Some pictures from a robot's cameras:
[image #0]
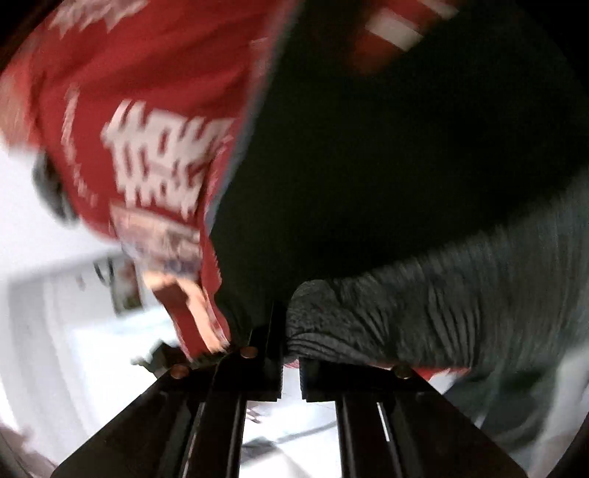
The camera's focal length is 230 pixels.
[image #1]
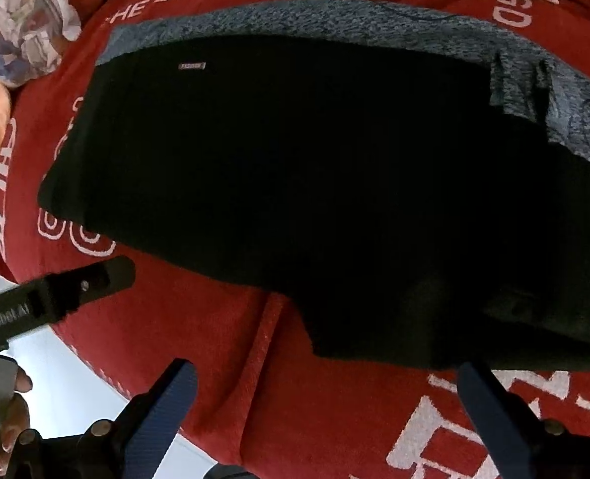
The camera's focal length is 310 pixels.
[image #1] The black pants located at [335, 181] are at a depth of 159 mm.
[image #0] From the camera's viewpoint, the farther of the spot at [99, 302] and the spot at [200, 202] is the spot at [99, 302].
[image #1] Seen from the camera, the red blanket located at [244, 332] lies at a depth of 200 mm.
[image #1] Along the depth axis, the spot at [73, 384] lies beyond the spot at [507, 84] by 965 mm.
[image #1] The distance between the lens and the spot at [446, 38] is 136 mm.
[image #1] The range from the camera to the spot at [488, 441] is 67 mm.
